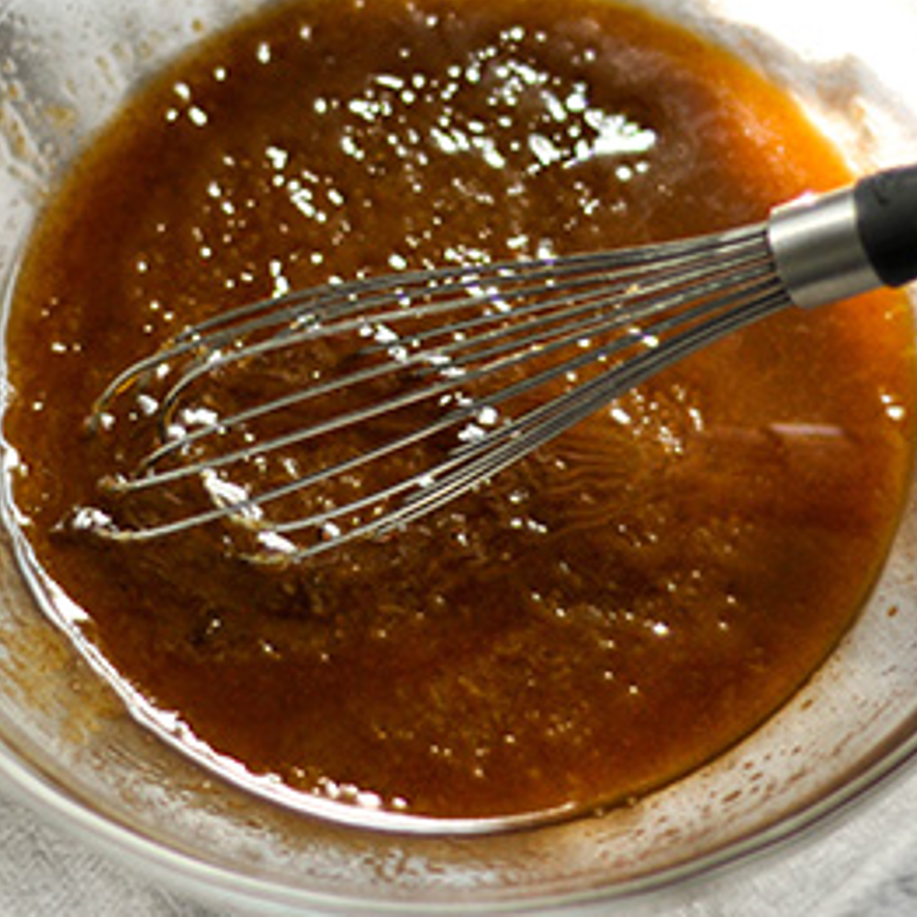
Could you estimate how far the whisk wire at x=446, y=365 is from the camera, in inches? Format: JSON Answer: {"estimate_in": 22.6}
